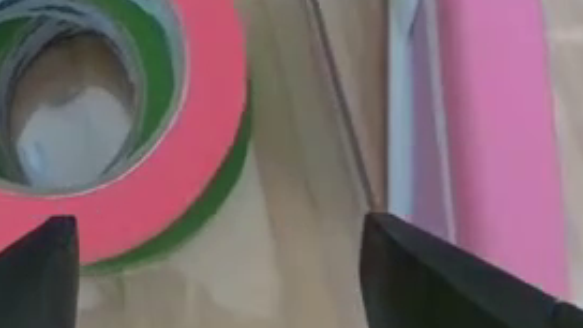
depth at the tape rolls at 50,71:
27.5 cm
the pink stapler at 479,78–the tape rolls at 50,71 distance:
16.3 cm
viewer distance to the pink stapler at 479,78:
24.4 cm
